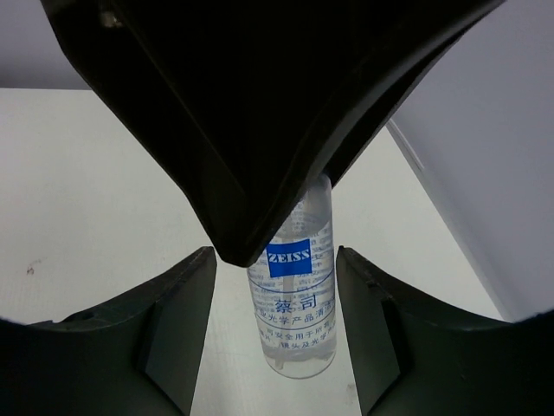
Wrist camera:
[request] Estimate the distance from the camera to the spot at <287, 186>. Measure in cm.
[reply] 7.3 cm.
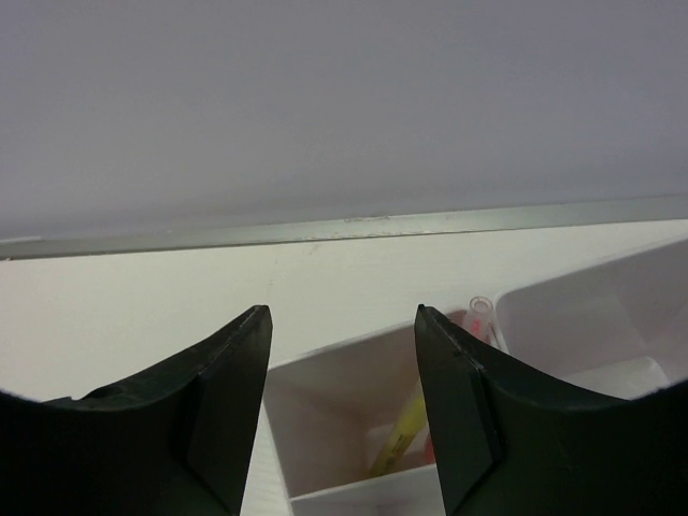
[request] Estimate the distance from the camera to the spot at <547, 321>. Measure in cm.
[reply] 17.2 cm.
